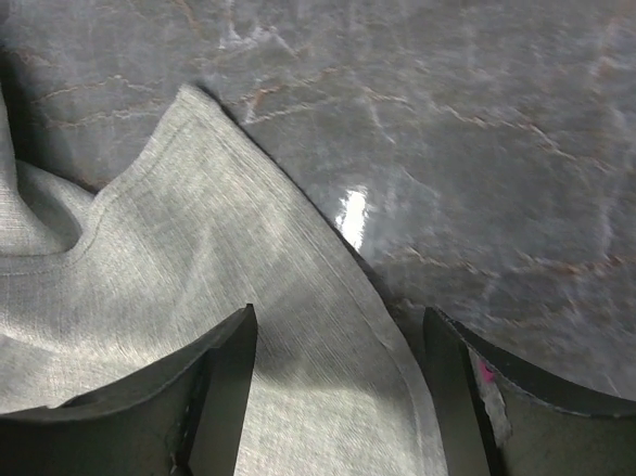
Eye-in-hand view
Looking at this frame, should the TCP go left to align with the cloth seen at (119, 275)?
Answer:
Yes.
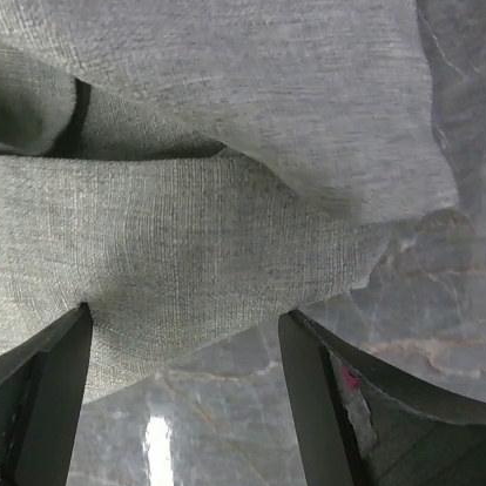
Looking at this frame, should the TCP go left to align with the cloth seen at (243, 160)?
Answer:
No.
